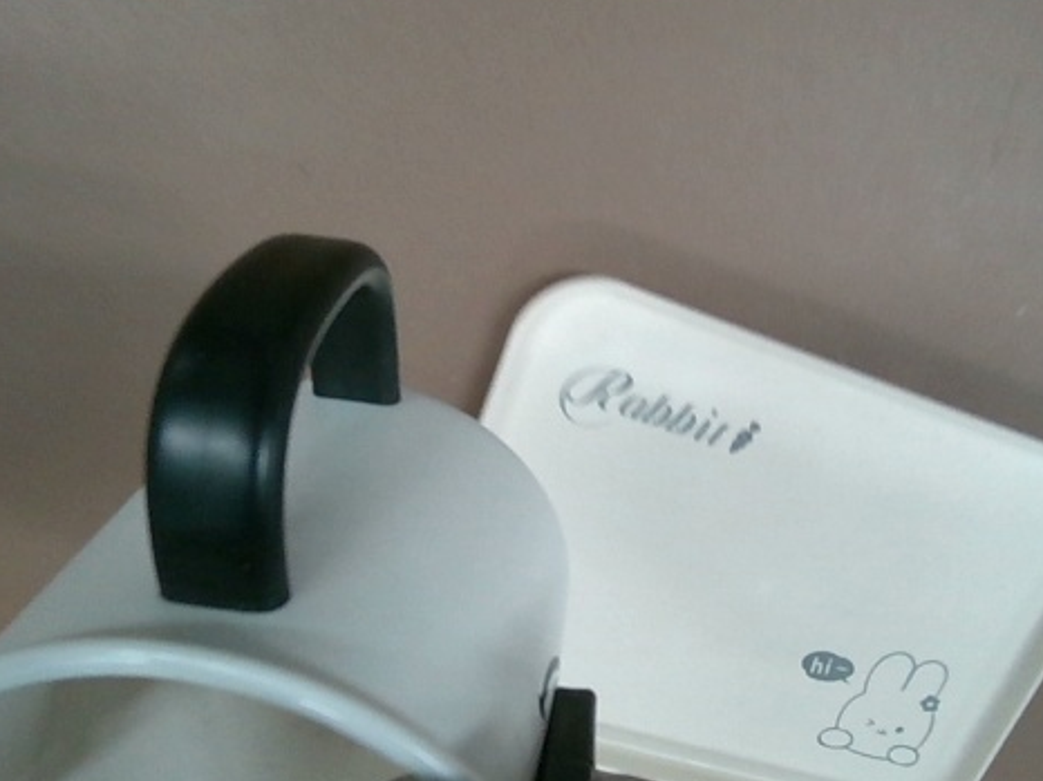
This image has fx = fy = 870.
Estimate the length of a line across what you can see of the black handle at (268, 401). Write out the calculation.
Physical span ≈ 5.4 cm
Edge pixels: (161, 592), (356, 245)
Span in pixels = √((356 - 161)² + (592 - 245)²) = 398 px
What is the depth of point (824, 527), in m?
0.392
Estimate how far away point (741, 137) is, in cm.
33.6
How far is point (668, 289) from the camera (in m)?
0.352
